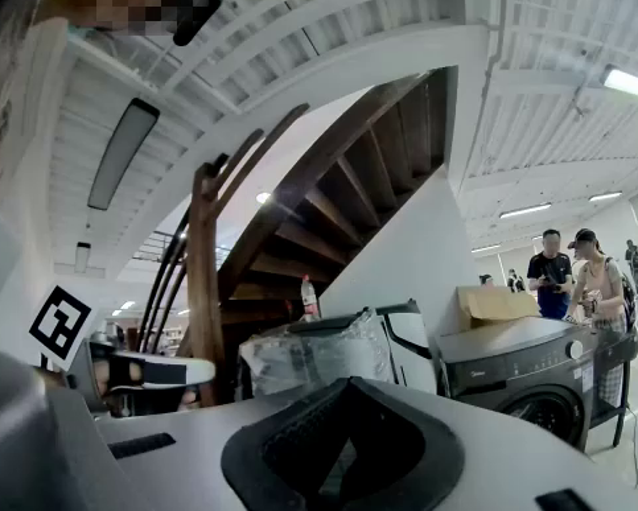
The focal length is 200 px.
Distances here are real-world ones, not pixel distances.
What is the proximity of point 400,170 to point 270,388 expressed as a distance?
187.9 cm

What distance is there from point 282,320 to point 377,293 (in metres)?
0.98

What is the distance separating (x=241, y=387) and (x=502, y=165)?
359.5 centimetres

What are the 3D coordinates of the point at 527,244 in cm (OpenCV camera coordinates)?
(500.1, -45.2, 333.7)

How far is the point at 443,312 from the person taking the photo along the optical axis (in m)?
1.66

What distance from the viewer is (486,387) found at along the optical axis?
0.42m

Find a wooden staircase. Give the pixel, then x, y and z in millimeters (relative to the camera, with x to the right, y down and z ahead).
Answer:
(315, 211), at (-28, -286, 1317)

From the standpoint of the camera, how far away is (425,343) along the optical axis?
1.32 m

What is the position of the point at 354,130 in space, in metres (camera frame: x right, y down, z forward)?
(0.174, -0.691, 1.010)

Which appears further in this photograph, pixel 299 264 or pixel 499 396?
pixel 299 264

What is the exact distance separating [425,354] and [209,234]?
5.946 ft

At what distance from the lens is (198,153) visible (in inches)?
53.47

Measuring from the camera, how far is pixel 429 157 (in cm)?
168.1

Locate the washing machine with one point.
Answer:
[531,370]

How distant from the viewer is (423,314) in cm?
173.0

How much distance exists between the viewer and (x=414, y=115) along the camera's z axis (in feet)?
3.93

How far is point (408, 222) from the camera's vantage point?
6.457 ft

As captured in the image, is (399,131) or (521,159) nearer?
(399,131)

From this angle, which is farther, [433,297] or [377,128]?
[433,297]
